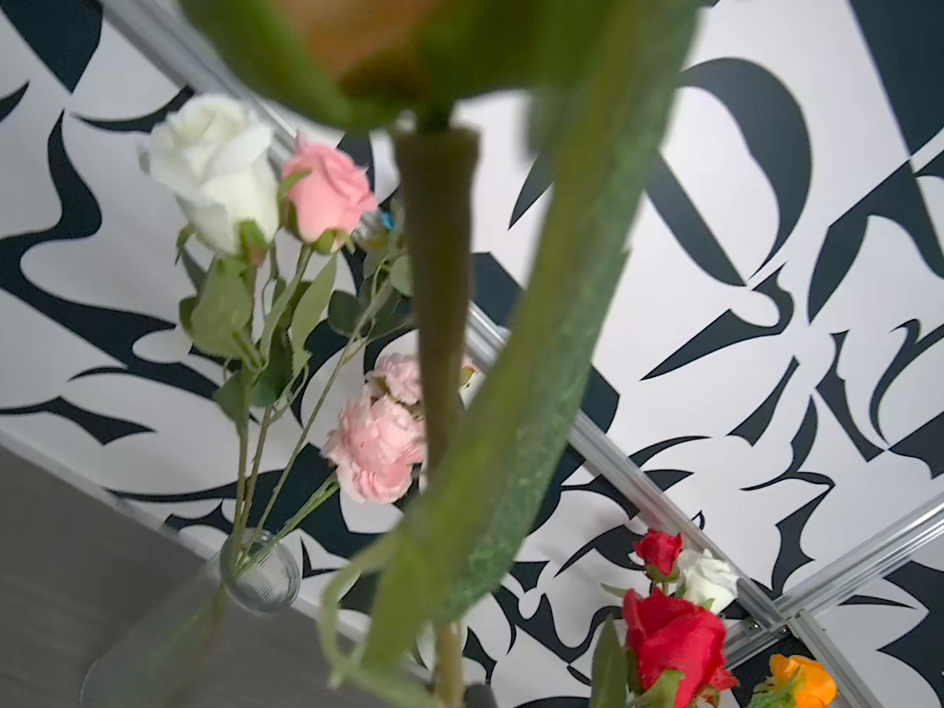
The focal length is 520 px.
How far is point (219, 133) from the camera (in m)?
0.21
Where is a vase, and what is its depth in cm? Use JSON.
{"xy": [140, 680], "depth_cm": 41.5}
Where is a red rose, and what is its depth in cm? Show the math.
Position in the image: (677, 634)
Opposite edges: (636, 657), (725, 627)
Apparent span = sqrt((725 - 636)^2 + (657 - 627)^2) = 94 px
True span: about 5.0 cm
Distance = focal length * true span / apparent span = 520 * 5.0 / 94 = 27.7 cm
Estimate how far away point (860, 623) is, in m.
0.75
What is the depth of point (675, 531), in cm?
68.6
